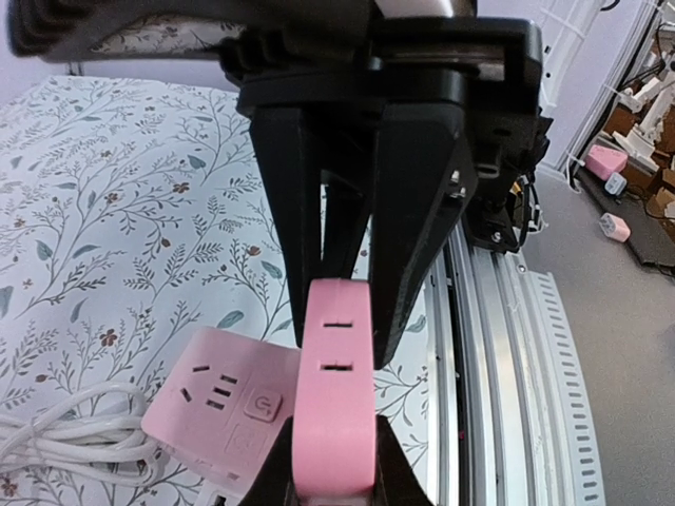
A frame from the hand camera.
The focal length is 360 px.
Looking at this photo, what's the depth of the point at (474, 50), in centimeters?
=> 7.7
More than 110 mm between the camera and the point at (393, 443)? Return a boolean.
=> False
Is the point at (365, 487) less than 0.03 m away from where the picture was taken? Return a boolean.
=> False
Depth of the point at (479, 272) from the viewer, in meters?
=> 0.353
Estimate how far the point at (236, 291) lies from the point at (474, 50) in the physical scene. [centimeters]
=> 24.5
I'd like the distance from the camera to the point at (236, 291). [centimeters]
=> 27.8
